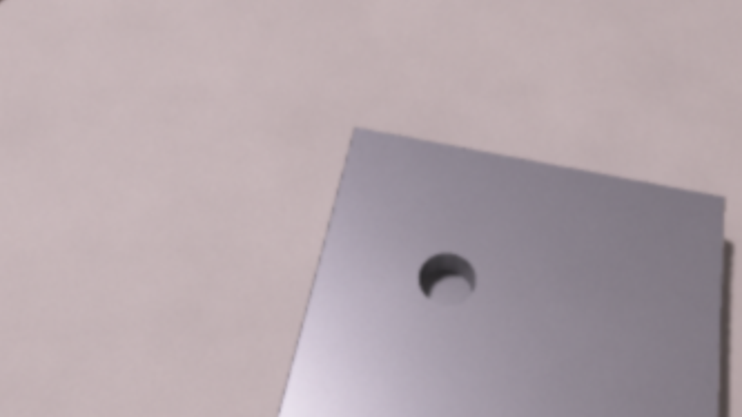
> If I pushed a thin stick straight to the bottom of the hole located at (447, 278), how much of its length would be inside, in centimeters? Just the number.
0.9
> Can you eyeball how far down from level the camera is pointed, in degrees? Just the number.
61
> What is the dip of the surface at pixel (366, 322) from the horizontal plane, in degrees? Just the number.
0
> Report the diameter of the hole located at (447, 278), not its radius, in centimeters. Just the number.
1.4
